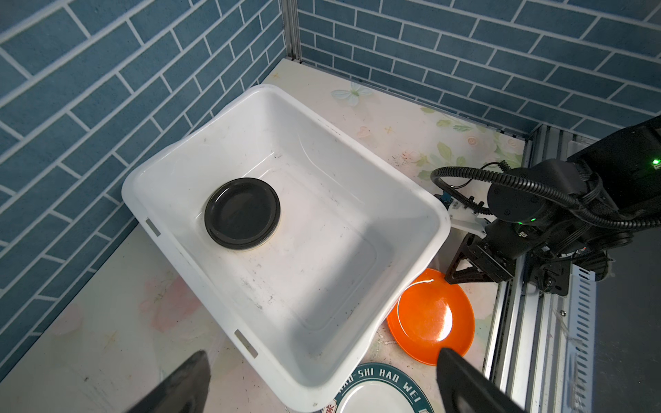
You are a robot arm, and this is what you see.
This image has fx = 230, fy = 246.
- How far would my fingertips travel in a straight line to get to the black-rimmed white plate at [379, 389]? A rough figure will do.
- 346 mm
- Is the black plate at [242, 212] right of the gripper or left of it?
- left
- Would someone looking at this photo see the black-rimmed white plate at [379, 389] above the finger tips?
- nope
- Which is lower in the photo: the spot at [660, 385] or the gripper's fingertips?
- the spot at [660, 385]
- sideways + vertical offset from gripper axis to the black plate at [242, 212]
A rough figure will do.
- 157 mm to the left / 104 mm down
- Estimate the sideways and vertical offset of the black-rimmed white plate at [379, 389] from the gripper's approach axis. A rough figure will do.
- 96 mm to the right / 292 mm down
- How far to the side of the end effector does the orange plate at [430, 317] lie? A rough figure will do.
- 199 mm to the right
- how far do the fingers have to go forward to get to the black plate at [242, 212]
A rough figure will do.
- 379 mm
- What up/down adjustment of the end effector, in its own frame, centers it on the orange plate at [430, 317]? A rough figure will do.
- 234 mm down
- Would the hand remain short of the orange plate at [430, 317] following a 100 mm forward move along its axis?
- yep
